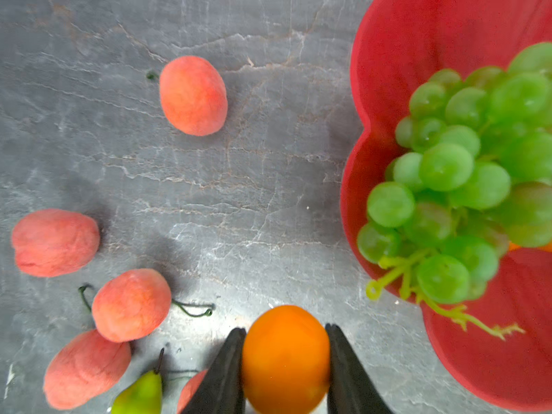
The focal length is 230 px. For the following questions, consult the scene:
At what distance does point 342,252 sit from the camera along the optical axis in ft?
0.541

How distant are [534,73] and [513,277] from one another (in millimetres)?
119

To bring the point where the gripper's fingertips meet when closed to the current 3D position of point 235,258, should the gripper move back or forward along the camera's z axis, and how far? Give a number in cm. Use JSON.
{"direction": "forward", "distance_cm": 7.6}

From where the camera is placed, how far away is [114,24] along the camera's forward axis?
0.580 ft

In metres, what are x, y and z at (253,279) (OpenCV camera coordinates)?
(-0.017, 0.049, 0.170)

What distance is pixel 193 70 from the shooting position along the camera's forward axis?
0.433 feet

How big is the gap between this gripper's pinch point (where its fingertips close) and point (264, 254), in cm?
7.7

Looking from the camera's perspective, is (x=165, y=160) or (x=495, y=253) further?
(x=165, y=160)

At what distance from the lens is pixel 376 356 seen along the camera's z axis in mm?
164

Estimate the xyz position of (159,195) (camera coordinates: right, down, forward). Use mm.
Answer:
(-86, -8, 175)

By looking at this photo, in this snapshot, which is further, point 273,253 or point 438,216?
point 273,253

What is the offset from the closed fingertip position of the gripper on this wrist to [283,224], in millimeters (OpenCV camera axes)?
(3, -38, 73)

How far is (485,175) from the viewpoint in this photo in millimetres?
87

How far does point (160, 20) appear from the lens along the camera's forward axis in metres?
0.174

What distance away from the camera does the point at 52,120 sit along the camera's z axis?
0.181 metres

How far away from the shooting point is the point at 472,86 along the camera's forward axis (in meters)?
0.114

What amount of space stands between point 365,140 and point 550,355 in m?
0.146

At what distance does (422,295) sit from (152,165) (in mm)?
185

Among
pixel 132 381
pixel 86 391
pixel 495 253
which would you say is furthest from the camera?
pixel 132 381

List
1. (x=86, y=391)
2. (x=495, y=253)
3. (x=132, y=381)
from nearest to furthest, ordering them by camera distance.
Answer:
(x=495, y=253) → (x=86, y=391) → (x=132, y=381)

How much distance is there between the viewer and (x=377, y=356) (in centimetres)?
16.4

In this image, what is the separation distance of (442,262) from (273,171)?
11.3cm

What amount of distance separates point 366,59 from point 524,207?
0.095 meters

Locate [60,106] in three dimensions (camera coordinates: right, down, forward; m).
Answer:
(-0.163, -0.072, 0.181)

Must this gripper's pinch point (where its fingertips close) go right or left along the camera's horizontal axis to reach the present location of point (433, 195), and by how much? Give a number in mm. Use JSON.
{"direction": "right", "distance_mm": 67}

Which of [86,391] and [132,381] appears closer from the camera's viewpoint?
[86,391]

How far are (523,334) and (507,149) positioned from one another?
104mm
